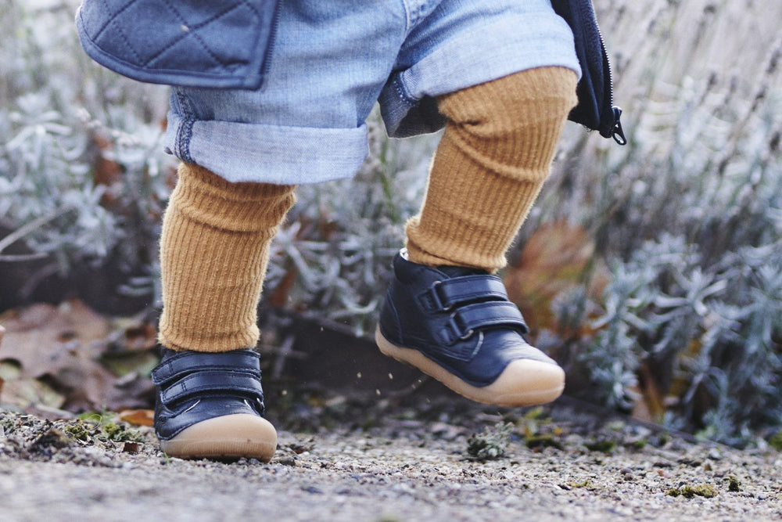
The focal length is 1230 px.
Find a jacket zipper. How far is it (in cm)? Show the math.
Location: (615, 109)
Edges: (596, 16), (621, 144)
Size in the image = sqrt((621 - 596)^2 + (144 - 16)^2) = 130 px
Real size ≈ 9.1 cm
Depth = focal length * real size / size in the image = 1230 * 9.1 / 130 = 86.1 cm
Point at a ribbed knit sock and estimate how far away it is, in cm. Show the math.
Location: (490, 167)
Edges: (435, 264), (543, 67)
Size in the image = sqrt((543 - 435)^2 + (264 - 67)^2) = 225 px
Real size ≈ 14.8 cm
Depth = focal length * real size / size in the image = 1230 * 14.8 / 225 = 80.9 cm
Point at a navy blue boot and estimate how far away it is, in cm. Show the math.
Location: (464, 335)
Edges: (391, 285), (558, 396)
Size in the image = sqrt((558 - 391)^2 + (396 - 285)^2) = 201 px
Real size ≈ 13.2 cm
Depth = focal length * real size / size in the image = 1230 * 13.2 / 201 = 80.8 cm
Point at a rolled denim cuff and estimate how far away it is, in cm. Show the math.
Location: (267, 150)
Edges: (164, 142), (366, 156)
Size in the image = sqrt((366 - 164)^2 + (156 - 142)^2) = 202 px
Real size ≈ 12.7 cm
Depth = focal length * real size / size in the image = 1230 * 12.7 / 202 = 77.3 cm
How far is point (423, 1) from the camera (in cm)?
78.1
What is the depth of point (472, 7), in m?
0.793
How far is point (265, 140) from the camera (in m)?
0.767
